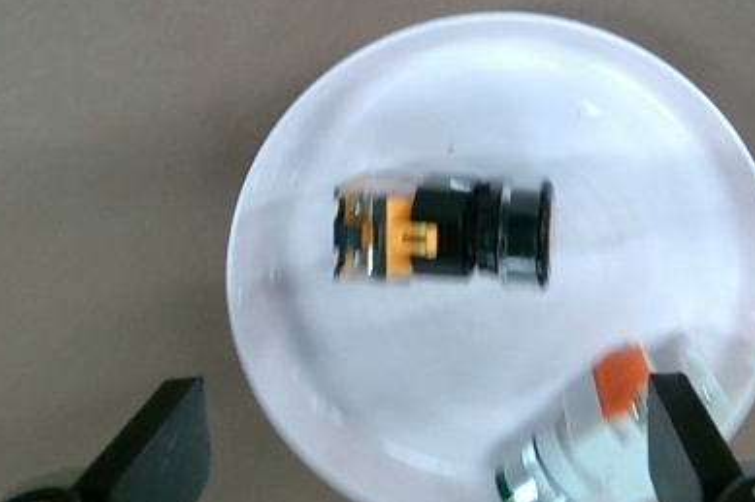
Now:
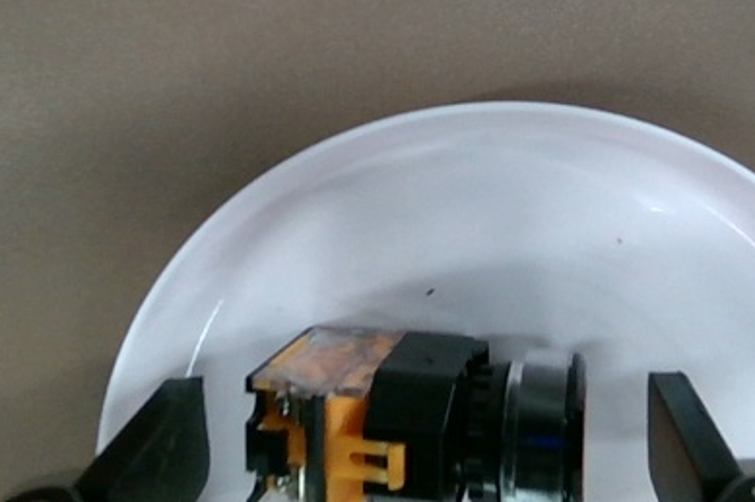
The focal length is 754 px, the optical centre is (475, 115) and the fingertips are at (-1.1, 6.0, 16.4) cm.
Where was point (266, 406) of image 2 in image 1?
[346, 210]
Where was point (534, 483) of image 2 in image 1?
[519, 255]
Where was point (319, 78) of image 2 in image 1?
[375, 2]
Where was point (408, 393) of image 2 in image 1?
[438, 199]
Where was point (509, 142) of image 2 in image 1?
[504, 44]
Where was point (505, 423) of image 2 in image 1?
[500, 221]
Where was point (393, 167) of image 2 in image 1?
[423, 63]
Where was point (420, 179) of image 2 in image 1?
[442, 71]
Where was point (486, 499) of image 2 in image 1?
[489, 268]
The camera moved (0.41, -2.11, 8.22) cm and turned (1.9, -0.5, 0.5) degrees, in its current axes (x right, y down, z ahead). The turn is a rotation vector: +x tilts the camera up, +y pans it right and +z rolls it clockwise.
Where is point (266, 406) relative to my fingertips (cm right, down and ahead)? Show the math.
Match in image 1: (346, 210)
Lens distortion: small
Corrected for the turn = (346, 210) rotated by (-1.9, 0.5, -0.5) degrees = (353, 236)
Disparity in y = 236 − 406 = -170 px
Pixels from centre = 236 − 115 = 121 px
Depth = (focal length × move down − pixels from centre × move ahead) ÷ disparity = (754 × (-2.11) − 121 × 8.22) ÷ (-170) = (-1590.94 − 994.62) ÷ (-170) = -2585.56 ÷ (-170) = 15.2 cm
Right of the camera = (x − centre x) × depth ÷ focal length = (266 − 475) × 15.2 ÷ 754 = -4.2 cm
Down from the camera = (y − centre y) × depth ÷ focal length = (406 − 115) × 15.2 ÷ 754 = 5.9 cm
From the fingertips = (right, down, depth) − fingertips = (-4.2, 5.9, 15.2) − (-1.1, 6.0, 16.4) = (-3.1, -0.1, -1.2) cm
Between the fingers? maybe
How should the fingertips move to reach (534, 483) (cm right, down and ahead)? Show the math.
Match in image 1: (519, 255)
Lens distortion: small
Corrected for the turn = (519, 255) rotated by (-1.9, 0.5, -0.5) degrees = (527, 281)
Disparity in y = 281 − 483 = -202 px
Pixels from centre = 281 − 115 = 166 px
Depth = (focal length × move down − pixels from centre × move ahead) ÷ disparity = (754 × (-2.11) − 166 × 8.22) ÷ (-202) = (-1590.94 − 1364.52) ÷ (-202) = -2955.46 ÷ (-202) = 14.6 cm
Right of the camera = (x − centre x) × depth ÷ focal length = (534 − 475) × 14.6 ÷ 754 = 1.1 cm
Down from the camera = (y − centre y) × depth ÷ focal length = (483 − 115) × 14.6 ÷ 754 = 7.1 cm
From the fingertips = (right, down, depth) − fingertips = (1.1, 7.1, 14.6) − (-1.1, 6.0, 16.4) = (2.2, 1.1, -1.8) cm
Between the fingers? maybe
